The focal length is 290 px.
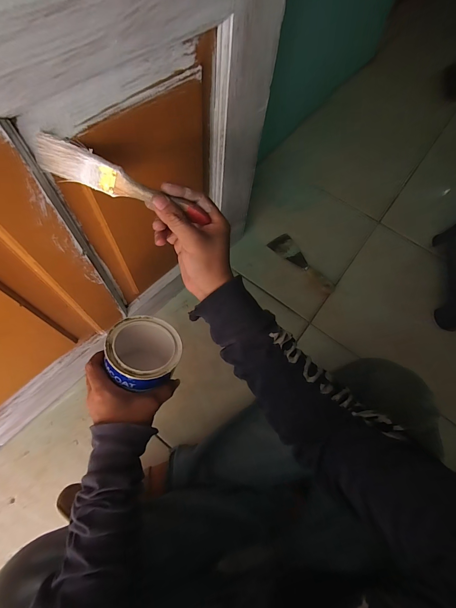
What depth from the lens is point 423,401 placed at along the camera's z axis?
0.401 m

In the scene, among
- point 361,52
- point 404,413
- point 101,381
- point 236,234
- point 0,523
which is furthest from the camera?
point 361,52

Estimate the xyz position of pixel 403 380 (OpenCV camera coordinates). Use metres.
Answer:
(0.253, 0.111, 0.413)

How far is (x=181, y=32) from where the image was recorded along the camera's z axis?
0.284 meters

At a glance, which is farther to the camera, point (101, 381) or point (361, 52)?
point (361, 52)

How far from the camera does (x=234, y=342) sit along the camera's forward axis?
32.9 centimetres

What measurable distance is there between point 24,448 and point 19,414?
0.080 metres

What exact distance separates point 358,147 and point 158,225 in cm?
99.0

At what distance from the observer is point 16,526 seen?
0.497m

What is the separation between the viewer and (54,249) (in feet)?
1.086

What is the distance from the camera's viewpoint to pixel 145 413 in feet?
1.154

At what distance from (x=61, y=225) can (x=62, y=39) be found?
163 mm

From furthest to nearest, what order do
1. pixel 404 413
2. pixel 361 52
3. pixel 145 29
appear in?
pixel 361 52 → pixel 404 413 → pixel 145 29

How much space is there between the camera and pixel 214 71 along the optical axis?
35.5 centimetres

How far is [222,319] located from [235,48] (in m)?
0.323

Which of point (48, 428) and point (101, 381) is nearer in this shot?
point (101, 381)

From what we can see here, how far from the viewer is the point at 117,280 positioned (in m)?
0.489

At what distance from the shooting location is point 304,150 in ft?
3.286

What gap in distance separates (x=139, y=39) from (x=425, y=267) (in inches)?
30.13

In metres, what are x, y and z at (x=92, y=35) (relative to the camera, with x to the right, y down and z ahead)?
(-0.108, -0.214, 0.228)

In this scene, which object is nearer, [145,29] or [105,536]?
[145,29]

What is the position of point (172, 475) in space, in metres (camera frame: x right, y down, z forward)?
(-0.093, 0.286, 0.475)

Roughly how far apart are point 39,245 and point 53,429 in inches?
16.46
